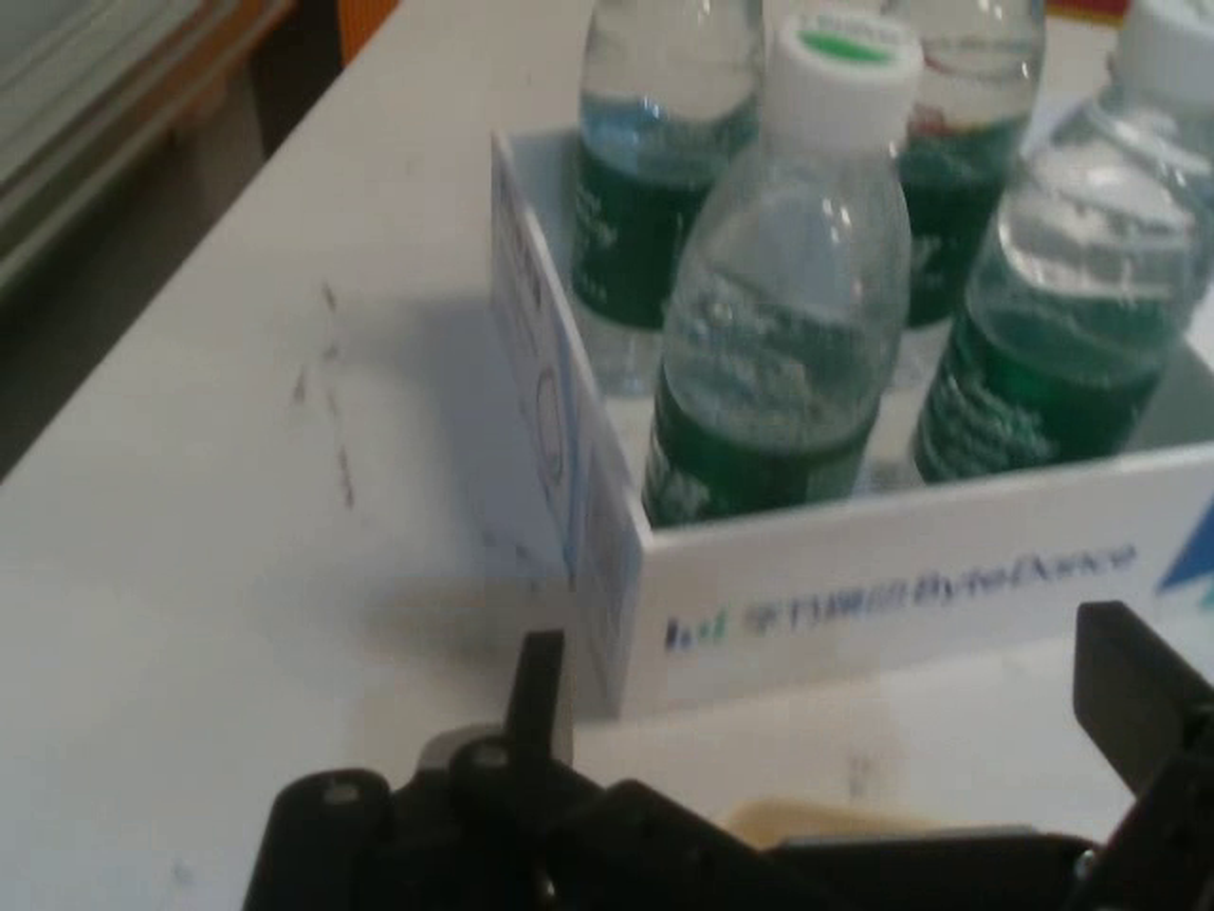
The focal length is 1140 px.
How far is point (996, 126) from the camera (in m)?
0.369
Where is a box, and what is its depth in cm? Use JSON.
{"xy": [896, 577], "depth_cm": 32.1}
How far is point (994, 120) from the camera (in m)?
0.367
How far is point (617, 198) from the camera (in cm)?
37.8
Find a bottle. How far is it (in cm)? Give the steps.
Pixel: (790, 298)
Edges: (688, 250), (907, 305)
Size in the image = sqrt((907 - 688)^2 + (305 - 250)^2) = 226 px
Physical size ≈ 5.3 cm
Depth = focal length * physical size / size in the image = 1140 * 5.3 / 226 = 26.7 cm
